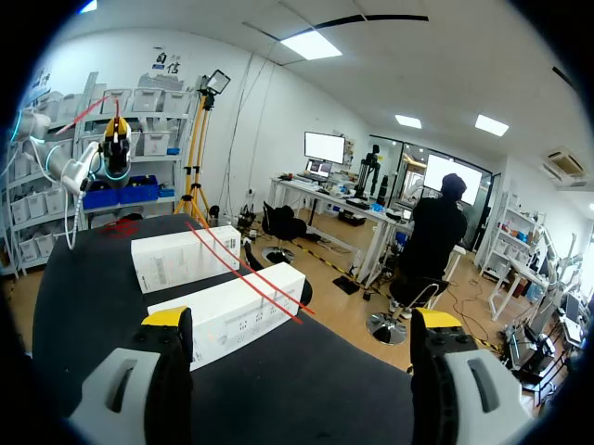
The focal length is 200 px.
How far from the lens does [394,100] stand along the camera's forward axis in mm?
2824

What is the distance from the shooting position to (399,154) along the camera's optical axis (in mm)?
5022

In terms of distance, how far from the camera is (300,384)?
0.798 ft

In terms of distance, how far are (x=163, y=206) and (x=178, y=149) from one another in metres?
0.793

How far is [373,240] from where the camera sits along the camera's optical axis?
5.862 ft

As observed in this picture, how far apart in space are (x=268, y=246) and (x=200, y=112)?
1711 mm

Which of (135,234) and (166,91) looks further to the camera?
(166,91)

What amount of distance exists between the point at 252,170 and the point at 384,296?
2.561 m

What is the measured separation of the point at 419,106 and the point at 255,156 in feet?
10.126

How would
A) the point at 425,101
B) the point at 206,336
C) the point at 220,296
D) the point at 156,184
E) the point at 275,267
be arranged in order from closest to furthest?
the point at 206,336 < the point at 220,296 < the point at 275,267 < the point at 156,184 < the point at 425,101

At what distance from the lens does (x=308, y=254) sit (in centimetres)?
235.7

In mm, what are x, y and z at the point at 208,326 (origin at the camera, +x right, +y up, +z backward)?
(-127, -135, -218)

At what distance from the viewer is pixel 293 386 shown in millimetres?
238

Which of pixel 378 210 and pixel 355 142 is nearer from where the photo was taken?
pixel 378 210

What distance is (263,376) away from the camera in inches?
9.61

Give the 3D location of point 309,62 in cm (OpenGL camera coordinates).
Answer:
(11.7, 251.6, -220.7)

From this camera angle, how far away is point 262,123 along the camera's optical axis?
2712 mm

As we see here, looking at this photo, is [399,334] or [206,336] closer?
[206,336]

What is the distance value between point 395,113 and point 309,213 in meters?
3.032

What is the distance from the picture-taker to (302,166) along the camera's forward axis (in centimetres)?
381.2

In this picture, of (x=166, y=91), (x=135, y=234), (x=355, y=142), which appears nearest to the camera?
(x=135, y=234)

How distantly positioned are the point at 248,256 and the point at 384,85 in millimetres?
3289

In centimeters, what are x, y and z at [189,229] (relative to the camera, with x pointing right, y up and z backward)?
(-43.0, -1.0, -66.4)
